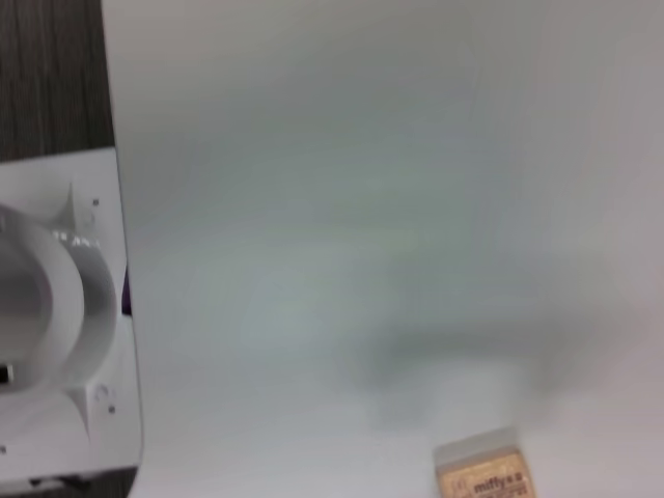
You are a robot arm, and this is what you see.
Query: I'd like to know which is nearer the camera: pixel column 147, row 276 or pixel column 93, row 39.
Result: pixel column 147, row 276
